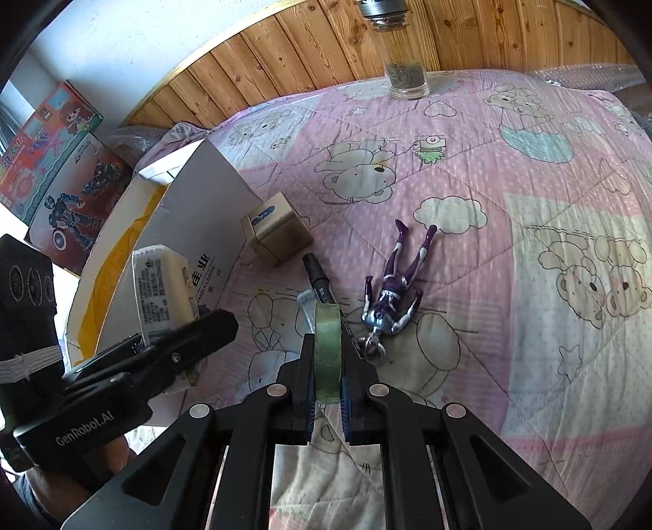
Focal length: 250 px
How much distance separates the camera from the spot at pixel (388, 101)? (in centimeters)
32.0

From where this photo was taken, how far away is the spot at pixel (180, 127)? (in centimeters)
56.2

Please verify whether the lens is less than 40 cm from the spot at pixel (235, 377).
Yes.

Where along the depth axis is the spot at pixel (361, 126), counting from the camera? (in centimeters)
31.0

Find the distance between the spot at pixel (486, 241) and the camera. (in centimeters)
17.9

What distance is the spot at pixel (415, 262) from the camera at? (in centimeters)
19.0

what's the real distance the spot at pixel (415, 262) to the spot at pixel (361, 126)
(in centimeters)
23.6

How much distance separates the camera from the spot at pixel (488, 214)? (in centimeters)
18.8

